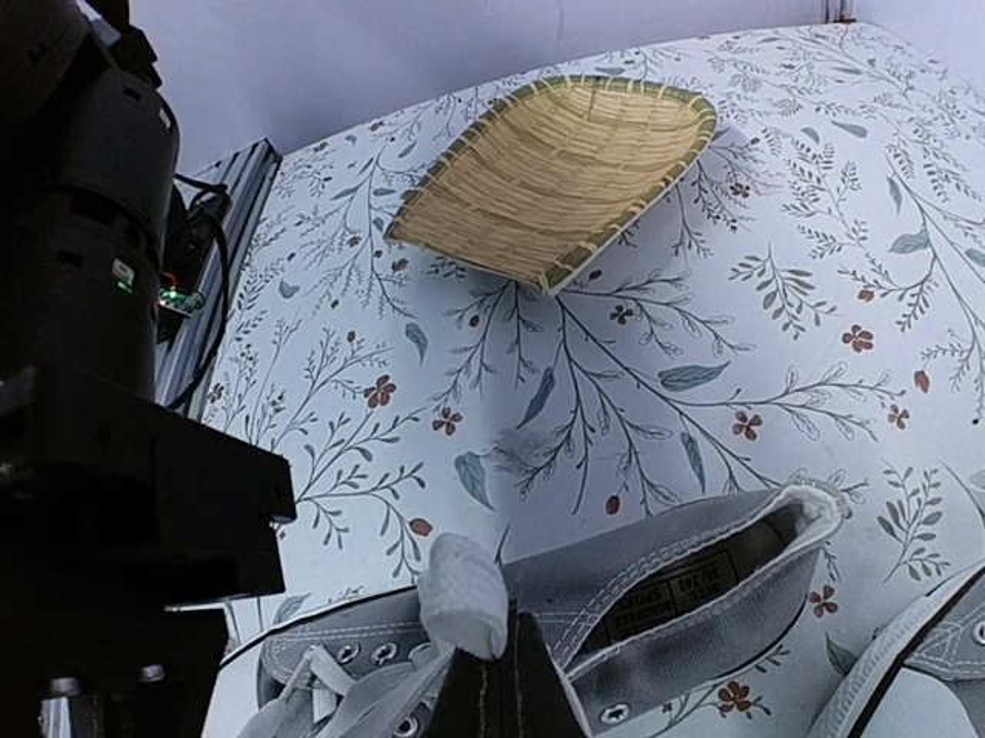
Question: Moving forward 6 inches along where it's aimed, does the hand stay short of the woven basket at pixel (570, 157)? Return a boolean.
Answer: True

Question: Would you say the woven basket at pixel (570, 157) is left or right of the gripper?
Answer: Right.

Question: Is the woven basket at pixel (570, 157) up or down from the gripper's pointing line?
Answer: Up.

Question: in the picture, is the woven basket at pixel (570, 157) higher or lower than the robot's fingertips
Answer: Higher.

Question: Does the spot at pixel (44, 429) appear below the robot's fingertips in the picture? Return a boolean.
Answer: False.

